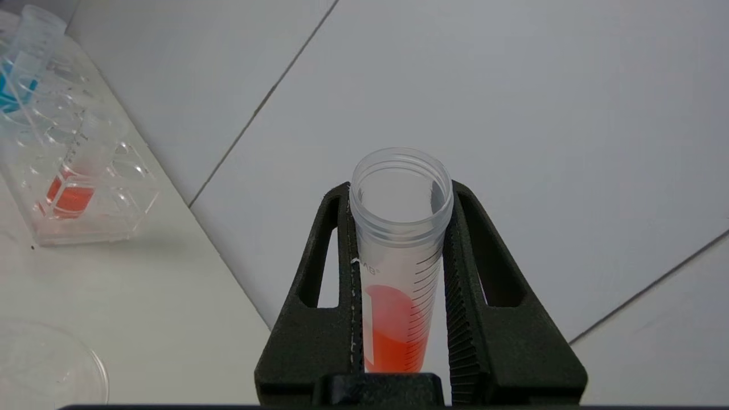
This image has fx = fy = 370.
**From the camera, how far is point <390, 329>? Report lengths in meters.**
0.133 meters

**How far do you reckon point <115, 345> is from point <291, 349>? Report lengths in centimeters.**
30.2 centimeters

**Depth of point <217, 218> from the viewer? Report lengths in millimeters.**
477 millimeters

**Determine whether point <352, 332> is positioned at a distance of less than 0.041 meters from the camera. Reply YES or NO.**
NO

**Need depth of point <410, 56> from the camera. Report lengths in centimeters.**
36.1 centimeters

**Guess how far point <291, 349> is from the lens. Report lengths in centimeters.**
7.2 centimeters

